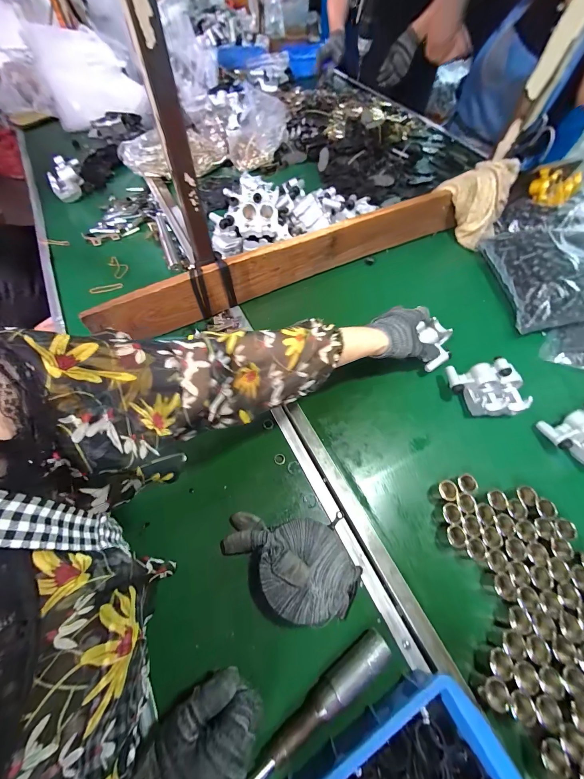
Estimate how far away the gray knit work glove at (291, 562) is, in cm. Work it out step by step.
Endpoints: (222, 553), (348, 553)
Real span ≈ 14.8 cm
Span in pixels = 348 - 222 = 126 px
Focal length ≈ 290 px
Distance from the camera = focal length * real span / span in pixels = 290 * 14.8 / 126 = 34.1 cm
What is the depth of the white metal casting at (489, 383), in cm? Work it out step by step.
Endpoints: (448, 384), (523, 384)
Real span ≈ 11.4 cm
Span in pixels = 523 - 448 = 75 px
Distance from the camera = focal length * real span / span in pixels = 290 * 11.4 / 75 = 44.1 cm
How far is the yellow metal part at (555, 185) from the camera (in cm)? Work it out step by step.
Endpoints: (528, 186), (581, 186)
Real span ≈ 11.3 cm
Span in pixels = 581 - 528 = 53 px
Distance from the camera = focal length * real span / span in pixels = 290 * 11.3 / 53 = 61.8 cm
